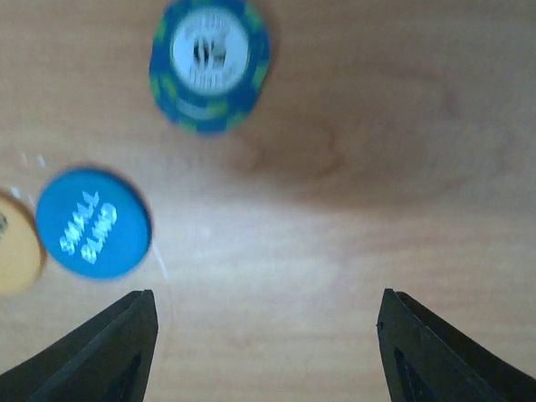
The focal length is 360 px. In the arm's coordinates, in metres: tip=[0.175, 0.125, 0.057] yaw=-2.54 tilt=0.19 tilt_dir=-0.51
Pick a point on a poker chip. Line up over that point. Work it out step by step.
Poker chip: at (211, 49)
Spot straight below the gripper: (278, 234)
Gap right in the image ≈ -0.023 m
Gap up in the image ≈ 0.069 m
Image right, in the arm's axes = (cos(yaw), sin(yaw)) = (cos(-2.54), sin(-2.54)) = (-0.824, -0.566)
Image up, in the arm's axes = (-sin(yaw), cos(yaw)) = (0.566, -0.824)
Move = gap right × image right + gap up × image up = -0.023 × (-0.824, -0.566) + 0.069 × (0.566, -0.824) = (0.058, -0.044) m
Goal = tip + move = (0.175, 0.125) + (0.058, -0.044) = (0.233, 0.081) m
Length of the move = √(0.058² + (-0.044)²) = 0.073 m
Lined up before moving (within 0.02 m)? 0.073 ≥ 0.02, so no
